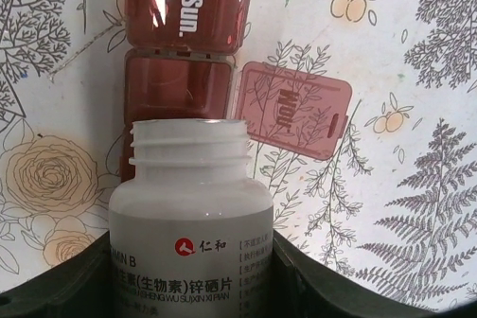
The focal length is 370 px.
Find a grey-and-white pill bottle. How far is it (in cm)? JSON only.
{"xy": [191, 221], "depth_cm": 9.3}
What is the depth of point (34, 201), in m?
0.163
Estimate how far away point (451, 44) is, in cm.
17.0
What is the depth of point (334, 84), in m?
0.116
